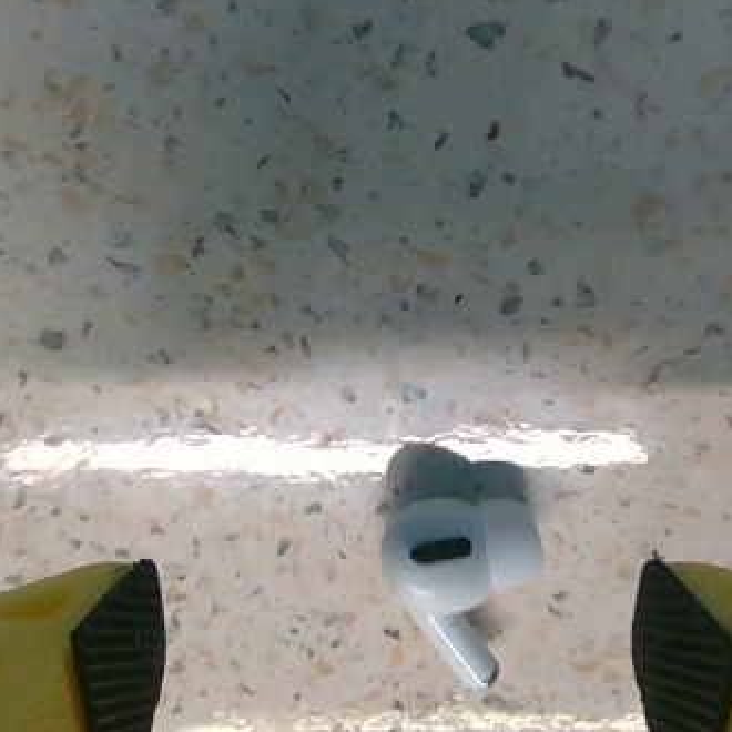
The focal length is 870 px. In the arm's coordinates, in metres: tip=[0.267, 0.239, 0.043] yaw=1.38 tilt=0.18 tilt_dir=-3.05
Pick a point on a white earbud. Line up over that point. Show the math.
White earbud: at (449, 555)
Where the gripper would land: (407, 465)
Error right in the image ≈ 0.006 m
Error up in the image ≈ -0.008 m
Image right, in the arm's axes = (cos(yaw), sin(yaw)) = (cos(1.38), sin(1.38)) = (0.190, 0.982)
Image up, in the arm's axes = (-sin(yaw), cos(yaw)) = (-0.982, 0.190)
Move = error right · image right + error up · image up = 0.006 · (0.190, 0.982) + (-0.008) · (-0.982, 0.190) = (0.009, 0.004) m
Goal = tip + move = (0.267, 0.239) + (0.009, 0.004) = (0.276, 0.243) m
Length of the move = √(0.009² + 0.004²) = 0.010 m
Lined up before moving (within 0.02 m)? 0.010 < 0.02, so yes
